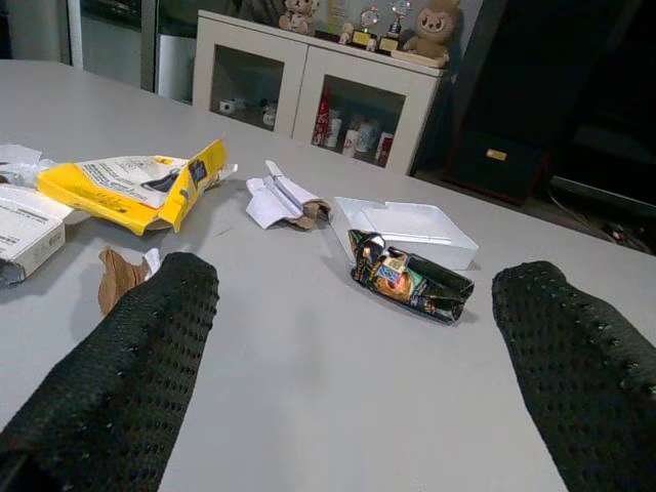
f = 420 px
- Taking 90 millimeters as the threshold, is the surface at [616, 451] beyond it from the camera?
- Nope
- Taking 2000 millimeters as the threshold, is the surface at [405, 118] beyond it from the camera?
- Nope
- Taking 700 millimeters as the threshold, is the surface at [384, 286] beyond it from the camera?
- Nope
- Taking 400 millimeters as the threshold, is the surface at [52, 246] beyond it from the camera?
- Nope
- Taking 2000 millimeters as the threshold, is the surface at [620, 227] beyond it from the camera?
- Nope
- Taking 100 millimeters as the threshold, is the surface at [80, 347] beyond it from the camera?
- Nope
